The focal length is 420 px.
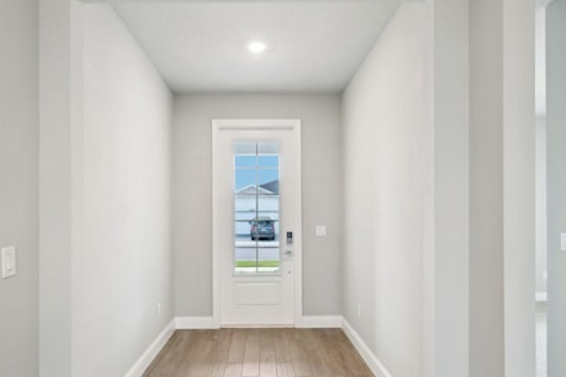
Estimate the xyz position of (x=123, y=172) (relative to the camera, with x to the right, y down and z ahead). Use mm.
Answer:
(-1150, -112, 3018)

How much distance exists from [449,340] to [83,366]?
1708 mm

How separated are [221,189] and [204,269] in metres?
0.94

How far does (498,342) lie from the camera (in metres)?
1.67

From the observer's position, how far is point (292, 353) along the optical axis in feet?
12.7

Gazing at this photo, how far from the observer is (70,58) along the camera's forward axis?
1.91 metres

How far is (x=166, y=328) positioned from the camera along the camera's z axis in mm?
4241

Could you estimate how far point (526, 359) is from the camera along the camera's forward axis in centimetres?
162

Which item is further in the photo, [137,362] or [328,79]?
[328,79]

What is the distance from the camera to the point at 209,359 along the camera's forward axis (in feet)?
12.0

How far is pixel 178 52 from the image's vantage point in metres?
3.65

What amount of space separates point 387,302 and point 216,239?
2.23 m

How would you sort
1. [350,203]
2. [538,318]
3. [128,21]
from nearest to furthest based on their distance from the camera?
[128,21], [350,203], [538,318]

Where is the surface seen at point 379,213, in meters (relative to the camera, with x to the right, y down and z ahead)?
(0.76, 0.21, 3.39)

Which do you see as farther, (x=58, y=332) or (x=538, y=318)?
(x=538, y=318)

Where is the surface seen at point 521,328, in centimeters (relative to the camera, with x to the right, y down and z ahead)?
(90, 54, 162)

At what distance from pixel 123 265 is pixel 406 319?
1969 mm

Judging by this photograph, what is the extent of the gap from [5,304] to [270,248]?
3.42 meters

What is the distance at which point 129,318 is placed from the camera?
3065mm

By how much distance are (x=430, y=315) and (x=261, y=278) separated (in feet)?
10.0

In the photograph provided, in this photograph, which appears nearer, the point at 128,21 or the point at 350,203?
the point at 128,21

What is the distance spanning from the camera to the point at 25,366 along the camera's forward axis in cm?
168

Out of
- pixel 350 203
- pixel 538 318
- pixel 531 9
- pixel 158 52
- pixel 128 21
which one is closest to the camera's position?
pixel 531 9
